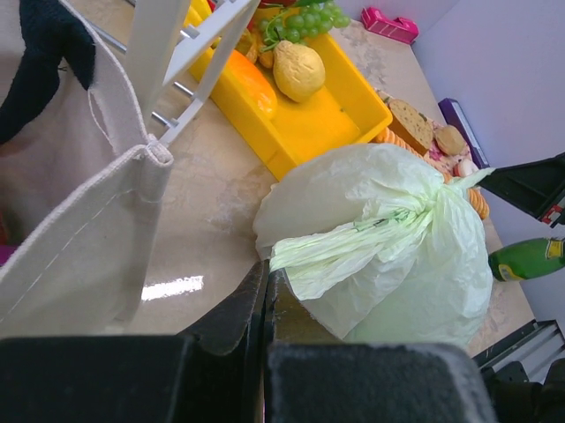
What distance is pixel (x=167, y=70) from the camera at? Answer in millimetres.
around 196 mm
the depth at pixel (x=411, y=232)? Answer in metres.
around 0.230 m
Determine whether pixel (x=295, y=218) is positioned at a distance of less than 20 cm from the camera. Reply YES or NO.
NO
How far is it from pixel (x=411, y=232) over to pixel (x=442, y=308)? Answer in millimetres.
around 75 mm
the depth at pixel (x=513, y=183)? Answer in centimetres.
around 38.1 cm
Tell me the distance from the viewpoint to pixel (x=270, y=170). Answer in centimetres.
around 45.7 cm
